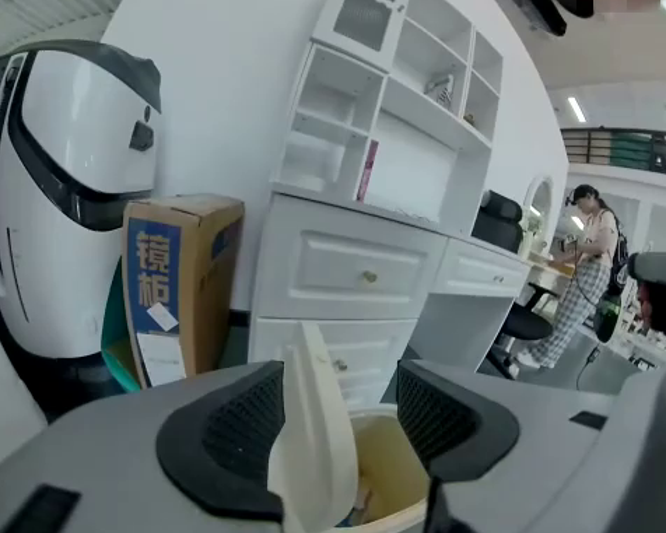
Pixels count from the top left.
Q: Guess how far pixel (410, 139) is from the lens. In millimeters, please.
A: 1005 millimeters
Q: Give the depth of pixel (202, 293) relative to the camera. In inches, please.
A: 18 inches
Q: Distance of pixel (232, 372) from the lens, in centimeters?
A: 9 centimeters
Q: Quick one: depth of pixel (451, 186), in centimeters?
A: 114 centimeters
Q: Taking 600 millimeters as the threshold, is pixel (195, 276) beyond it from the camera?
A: Nope
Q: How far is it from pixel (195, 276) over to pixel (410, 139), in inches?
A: 47 inches
